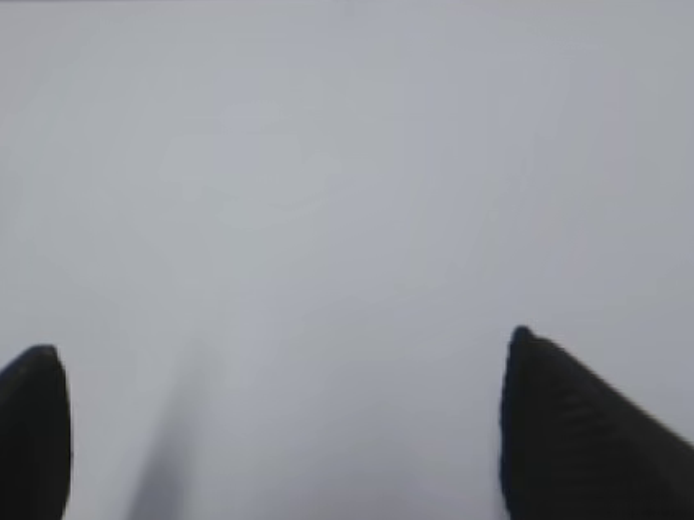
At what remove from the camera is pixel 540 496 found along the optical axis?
0.11 meters

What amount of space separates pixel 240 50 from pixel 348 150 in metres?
0.08

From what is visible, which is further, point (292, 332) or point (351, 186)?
point (351, 186)

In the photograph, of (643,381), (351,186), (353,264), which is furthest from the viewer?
(351,186)

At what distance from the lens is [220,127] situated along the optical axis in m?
0.26

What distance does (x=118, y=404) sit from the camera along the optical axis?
177 mm

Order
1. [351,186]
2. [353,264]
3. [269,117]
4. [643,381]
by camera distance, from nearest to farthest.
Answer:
1. [643,381]
2. [353,264]
3. [351,186]
4. [269,117]

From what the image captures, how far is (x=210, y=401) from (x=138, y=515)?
1.15 inches

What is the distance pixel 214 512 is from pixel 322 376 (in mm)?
39

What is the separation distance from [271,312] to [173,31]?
0.549 ft

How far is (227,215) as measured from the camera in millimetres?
226

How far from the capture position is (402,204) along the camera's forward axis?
226 mm

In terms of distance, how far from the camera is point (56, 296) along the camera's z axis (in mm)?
204

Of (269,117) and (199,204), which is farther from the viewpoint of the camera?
(269,117)

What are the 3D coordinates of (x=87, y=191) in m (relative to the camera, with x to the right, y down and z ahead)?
(-0.078, -0.021, 0.238)

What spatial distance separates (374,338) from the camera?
18.9cm

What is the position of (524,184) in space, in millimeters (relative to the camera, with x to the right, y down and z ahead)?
(50, -21, 230)

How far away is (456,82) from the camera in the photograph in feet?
0.90

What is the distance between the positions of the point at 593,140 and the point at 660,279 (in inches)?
2.37

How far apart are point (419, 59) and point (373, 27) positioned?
33mm

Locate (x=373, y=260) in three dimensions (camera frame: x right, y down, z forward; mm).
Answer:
(7, 0, 209)

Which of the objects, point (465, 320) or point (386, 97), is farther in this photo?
point (386, 97)

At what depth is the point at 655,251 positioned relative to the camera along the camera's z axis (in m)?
0.21
